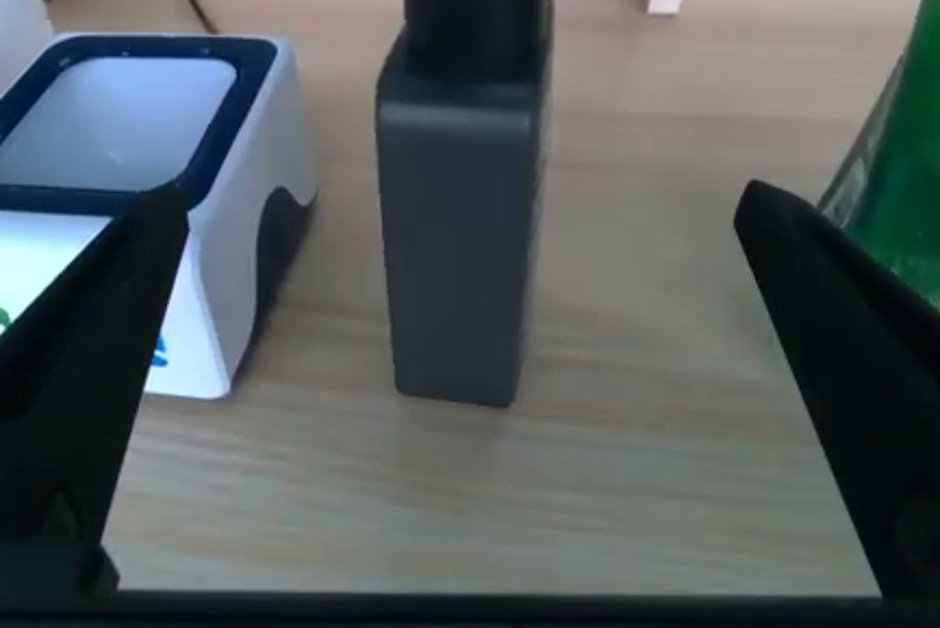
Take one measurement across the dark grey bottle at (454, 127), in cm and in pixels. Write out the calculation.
Actual span ~ 3.4 cm
Endpoints: (376, 121), (542, 135)
Span in the image = sqrt((542 - 376)**2 + (135 - 121)**2) = 167 px
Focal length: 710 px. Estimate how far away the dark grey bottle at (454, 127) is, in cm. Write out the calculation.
Depth = focal length * actual span / span in the image = 710 * 3.4 / 167 = 14.5 cm
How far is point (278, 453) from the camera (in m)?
0.202
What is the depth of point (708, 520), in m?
0.180
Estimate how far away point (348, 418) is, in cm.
20.9
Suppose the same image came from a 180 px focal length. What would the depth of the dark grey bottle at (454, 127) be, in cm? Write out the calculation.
Depth = focal length * actual span / span in the image = 180 * 3.4 / 167 = 3.7 cm
